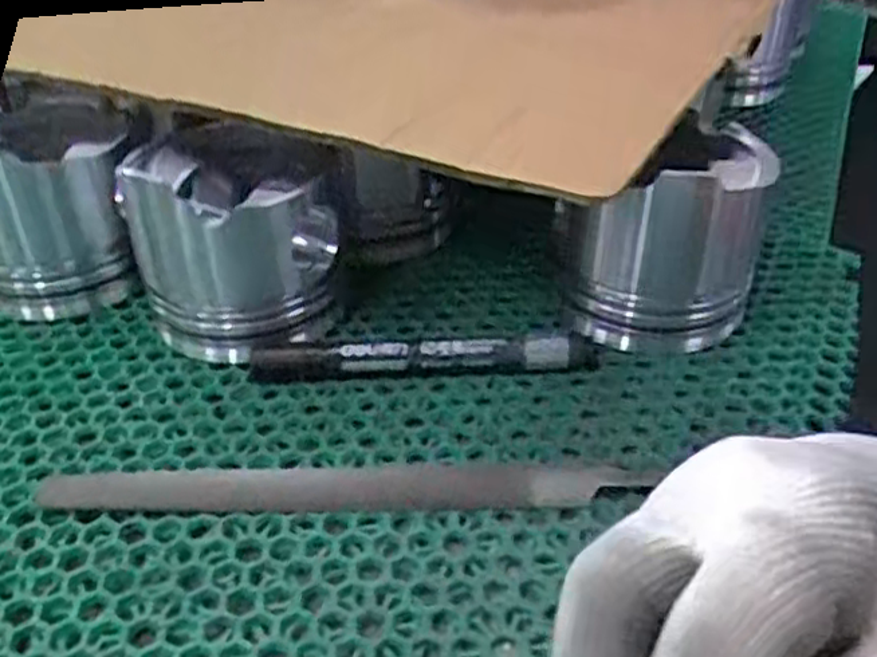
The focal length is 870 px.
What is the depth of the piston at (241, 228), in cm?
39.5
